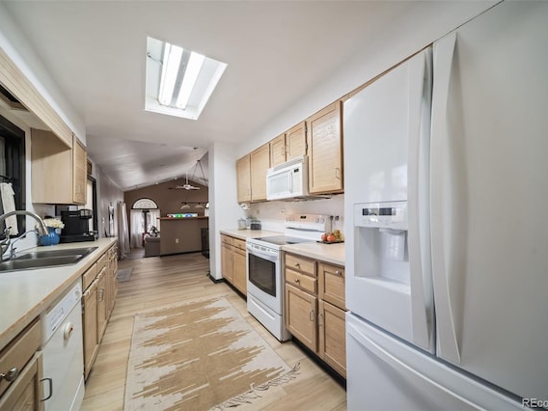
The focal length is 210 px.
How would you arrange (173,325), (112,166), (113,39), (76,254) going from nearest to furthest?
(113,39)
(76,254)
(173,325)
(112,166)

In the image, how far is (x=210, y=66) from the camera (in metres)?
1.98

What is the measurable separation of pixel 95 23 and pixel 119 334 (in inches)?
104

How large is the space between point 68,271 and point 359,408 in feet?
5.63

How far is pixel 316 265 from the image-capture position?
1.59 metres

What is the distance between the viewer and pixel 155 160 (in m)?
5.44

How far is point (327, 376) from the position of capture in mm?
1576

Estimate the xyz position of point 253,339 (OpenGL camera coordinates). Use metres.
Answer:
(-0.20, -1.29, -2.04)

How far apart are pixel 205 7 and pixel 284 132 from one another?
1446 millimetres

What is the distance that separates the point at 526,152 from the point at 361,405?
1235 millimetres

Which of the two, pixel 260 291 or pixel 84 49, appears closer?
pixel 84 49

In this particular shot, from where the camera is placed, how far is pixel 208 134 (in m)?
3.32

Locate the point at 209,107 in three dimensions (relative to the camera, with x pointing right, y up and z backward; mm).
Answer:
(-739, 1132, -2453)

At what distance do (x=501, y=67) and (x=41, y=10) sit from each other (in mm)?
2223

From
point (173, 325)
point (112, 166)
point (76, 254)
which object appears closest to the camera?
point (76, 254)

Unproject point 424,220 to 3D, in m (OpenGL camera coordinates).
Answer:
(0.52, -0.05, -0.73)

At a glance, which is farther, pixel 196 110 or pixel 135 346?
pixel 196 110

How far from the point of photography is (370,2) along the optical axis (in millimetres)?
1245

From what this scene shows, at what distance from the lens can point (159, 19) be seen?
1.33 m

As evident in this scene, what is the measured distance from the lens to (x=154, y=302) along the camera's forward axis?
295 centimetres

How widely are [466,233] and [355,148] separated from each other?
57cm

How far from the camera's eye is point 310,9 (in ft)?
4.17
